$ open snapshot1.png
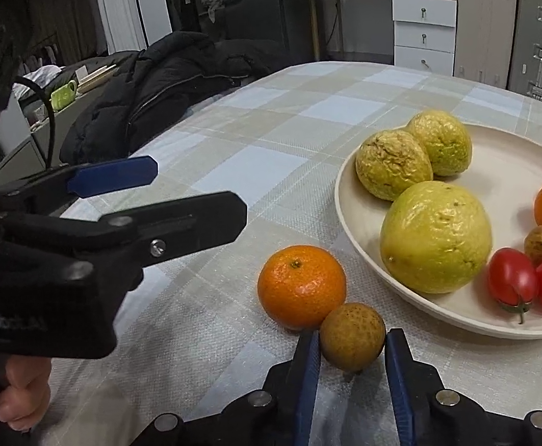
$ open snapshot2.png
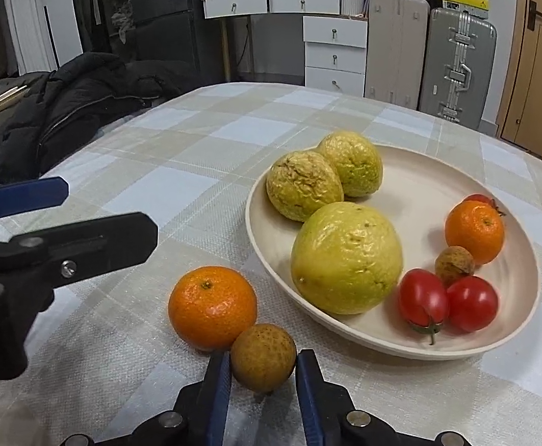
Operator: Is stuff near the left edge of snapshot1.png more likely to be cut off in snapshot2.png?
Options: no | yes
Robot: yes
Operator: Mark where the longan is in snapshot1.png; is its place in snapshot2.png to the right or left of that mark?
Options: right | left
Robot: left
